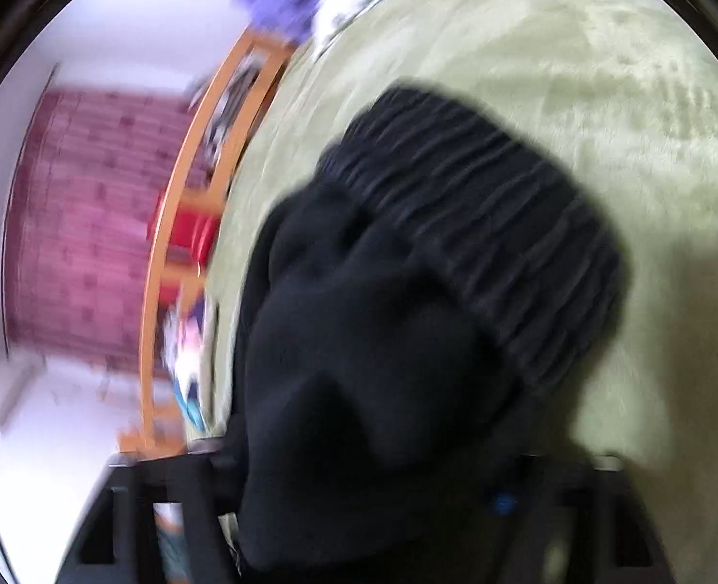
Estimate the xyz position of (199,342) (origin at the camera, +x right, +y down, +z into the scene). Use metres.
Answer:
(-0.397, 0.119, 0.659)

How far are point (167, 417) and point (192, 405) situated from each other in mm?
686

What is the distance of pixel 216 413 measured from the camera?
1.868 ft

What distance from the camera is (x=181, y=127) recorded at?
1755mm

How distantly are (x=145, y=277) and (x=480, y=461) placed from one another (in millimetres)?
2558

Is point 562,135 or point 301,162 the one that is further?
point 301,162

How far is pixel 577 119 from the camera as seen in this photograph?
0.082 m

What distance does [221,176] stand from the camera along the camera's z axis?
91.4 cm

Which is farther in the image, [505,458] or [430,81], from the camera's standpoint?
[430,81]

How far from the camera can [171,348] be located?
1.846 m

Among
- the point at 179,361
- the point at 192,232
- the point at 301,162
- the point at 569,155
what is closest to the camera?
the point at 569,155

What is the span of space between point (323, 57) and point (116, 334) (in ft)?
8.422

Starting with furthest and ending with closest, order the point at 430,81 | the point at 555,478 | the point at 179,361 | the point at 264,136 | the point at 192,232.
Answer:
1. the point at 192,232
2. the point at 264,136
3. the point at 179,361
4. the point at 430,81
5. the point at 555,478

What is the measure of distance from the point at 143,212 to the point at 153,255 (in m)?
1.412

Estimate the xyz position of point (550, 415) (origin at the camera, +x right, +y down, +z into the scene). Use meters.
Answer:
(0.064, 0.040, 0.079)

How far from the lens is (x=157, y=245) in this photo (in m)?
0.863

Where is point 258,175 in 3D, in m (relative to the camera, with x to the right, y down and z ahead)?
(-0.252, -0.295, 0.685)

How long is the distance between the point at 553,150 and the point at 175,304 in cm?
242.0

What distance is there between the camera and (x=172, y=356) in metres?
1.844

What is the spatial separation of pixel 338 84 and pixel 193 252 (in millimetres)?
1933

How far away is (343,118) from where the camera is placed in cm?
29.1

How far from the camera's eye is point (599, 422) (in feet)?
0.204

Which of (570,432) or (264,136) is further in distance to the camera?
(264,136)
